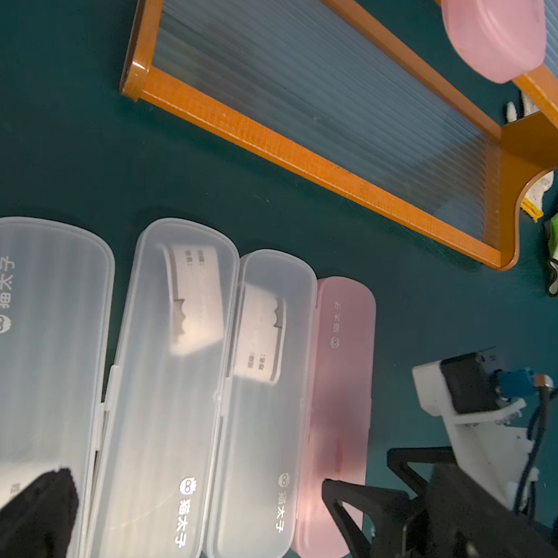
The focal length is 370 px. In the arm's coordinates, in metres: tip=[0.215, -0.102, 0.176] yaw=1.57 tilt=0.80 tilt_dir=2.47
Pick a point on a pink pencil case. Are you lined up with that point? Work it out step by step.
Pink pencil case: at (345, 310)
Spot straight below the gripper: (120, 375)
Gap right in the image ≈ 0.191 m
Gap up in the image ≈ 0.035 m
Image right, in the arm's axes = (cos(yaw), sin(yaw)) = (cos(1.57), sin(1.57)) = (0.001, 1.000)
Image up, in the arm's axes = (-sin(yaw), cos(yaw)) = (-1.000, 0.001)
Move = gap right × image right + gap up × image up = 0.191 × (0.001, 1.000) + 0.035 × (-1.000, 0.001) = (-0.035, 0.191) m
Goal = tip + move = (0.215, -0.102) + (-0.035, 0.191) = (0.180, 0.089) m
Distance to move = √((-0.035)² + 0.191²) = 0.194 m
Lined up (within 0.02 m)? 0.194 ≥ 0.02, so no
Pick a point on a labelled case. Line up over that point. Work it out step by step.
Labelled case: at (272, 353)
Spot straight below the gripper: (120, 375)
Gap right in the image ≈ 0.111 m
Gap up in the image ≈ 0.005 m
Image right, in the arm's axes = (cos(yaw), sin(yaw)) = (cos(1.57), sin(1.57)) = (0.001, 1.000)
Image up, in the arm's axes = (-sin(yaw), cos(yaw)) = (-1.000, 0.001)
Move = gap right × image right + gap up × image up = 0.111 × (0.001, 1.000) + 0.005 × (-1.000, 0.001) = (-0.005, 0.111) m
Goal = tip + move = (0.215, -0.102) + (-0.005, 0.111) = (0.210, 0.009) m
Distance to move = √((-0.005)² + 0.111²) = 0.111 m
Lined up before the move (within 0.02 m)? 0.111 ≥ 0.02, so no
